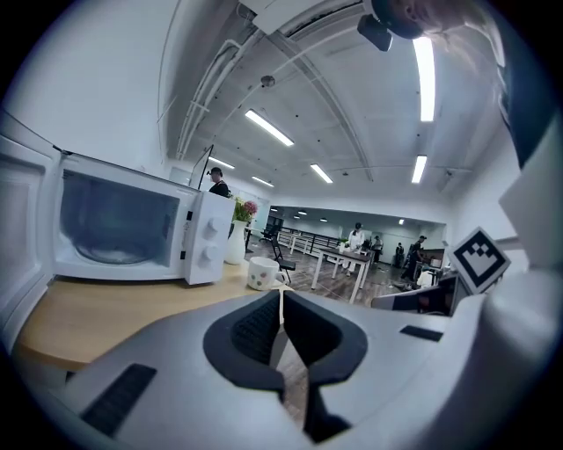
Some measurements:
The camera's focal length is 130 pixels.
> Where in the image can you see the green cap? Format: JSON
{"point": null}
> Which has more distance from the camera: the point at 267,177 or the cup? Format: JSON
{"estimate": "point at 267,177"}
